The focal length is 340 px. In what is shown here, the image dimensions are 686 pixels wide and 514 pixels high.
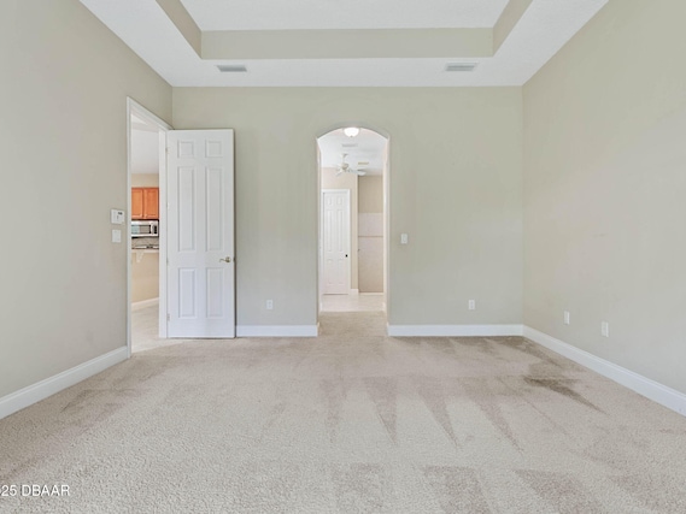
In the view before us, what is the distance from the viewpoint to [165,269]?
4039mm

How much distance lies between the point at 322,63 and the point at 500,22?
1.74m

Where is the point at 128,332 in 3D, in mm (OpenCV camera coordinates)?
(-2000, 711, 3323)

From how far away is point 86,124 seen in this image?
2.82 metres

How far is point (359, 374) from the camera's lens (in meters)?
2.82

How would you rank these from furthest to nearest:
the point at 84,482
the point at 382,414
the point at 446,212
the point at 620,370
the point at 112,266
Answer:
the point at 446,212, the point at 112,266, the point at 620,370, the point at 382,414, the point at 84,482

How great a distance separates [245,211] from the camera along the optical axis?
4.10 metres

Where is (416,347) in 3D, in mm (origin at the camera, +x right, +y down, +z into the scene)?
(783, 952, 3597)

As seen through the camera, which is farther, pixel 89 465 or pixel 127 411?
pixel 127 411

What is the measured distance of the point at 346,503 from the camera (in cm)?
136

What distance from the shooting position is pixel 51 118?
2492mm

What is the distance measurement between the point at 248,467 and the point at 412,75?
3823 millimetres

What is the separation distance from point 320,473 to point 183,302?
3061mm

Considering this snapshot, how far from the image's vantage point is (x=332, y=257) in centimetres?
822

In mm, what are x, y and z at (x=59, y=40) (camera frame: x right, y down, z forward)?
(-2016, -1551, 2557)

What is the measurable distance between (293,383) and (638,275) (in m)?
2.64

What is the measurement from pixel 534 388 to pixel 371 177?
6718mm

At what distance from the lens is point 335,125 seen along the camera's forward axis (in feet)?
13.4

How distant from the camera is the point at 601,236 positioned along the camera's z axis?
107 inches

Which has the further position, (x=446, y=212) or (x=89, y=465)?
(x=446, y=212)

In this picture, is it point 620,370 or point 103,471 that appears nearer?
point 103,471

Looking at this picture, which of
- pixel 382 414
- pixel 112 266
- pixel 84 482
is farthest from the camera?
pixel 112 266

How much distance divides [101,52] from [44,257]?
5.89 ft
